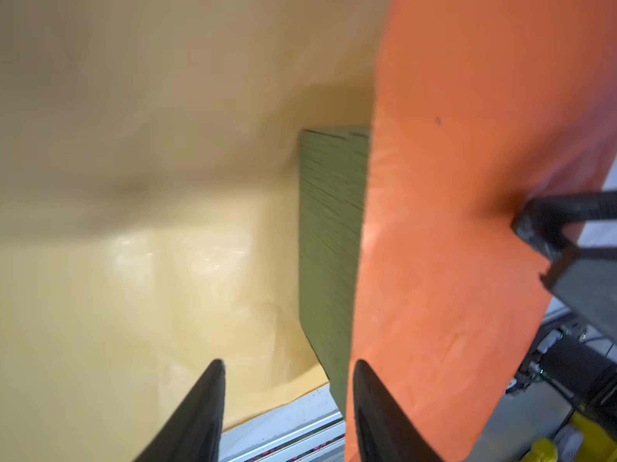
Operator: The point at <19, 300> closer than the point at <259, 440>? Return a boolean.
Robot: True
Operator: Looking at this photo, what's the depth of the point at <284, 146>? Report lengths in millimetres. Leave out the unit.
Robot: 139
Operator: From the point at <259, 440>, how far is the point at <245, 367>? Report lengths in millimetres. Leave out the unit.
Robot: 88
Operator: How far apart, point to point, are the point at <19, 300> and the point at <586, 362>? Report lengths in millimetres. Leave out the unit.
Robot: 581
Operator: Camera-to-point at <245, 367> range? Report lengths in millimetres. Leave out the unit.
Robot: 189
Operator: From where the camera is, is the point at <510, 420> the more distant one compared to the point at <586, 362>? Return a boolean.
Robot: True
